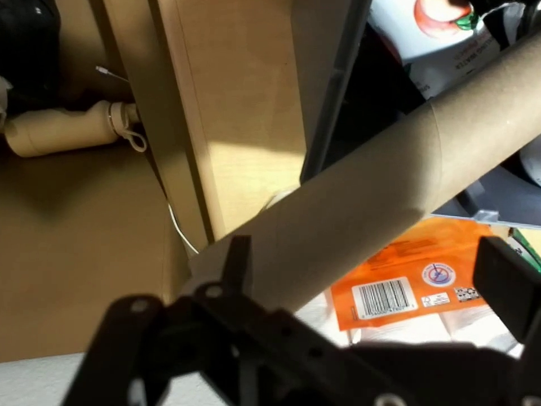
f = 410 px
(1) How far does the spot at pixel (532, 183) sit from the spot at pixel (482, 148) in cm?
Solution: 12.8 centimetres
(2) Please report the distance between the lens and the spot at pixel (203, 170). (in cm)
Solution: 65.7 centimetres
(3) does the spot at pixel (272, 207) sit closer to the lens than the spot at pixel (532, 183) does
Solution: yes
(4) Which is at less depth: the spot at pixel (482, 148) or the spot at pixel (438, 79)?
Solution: the spot at pixel (482, 148)
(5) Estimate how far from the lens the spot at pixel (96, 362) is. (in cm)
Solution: 8.9 centimetres
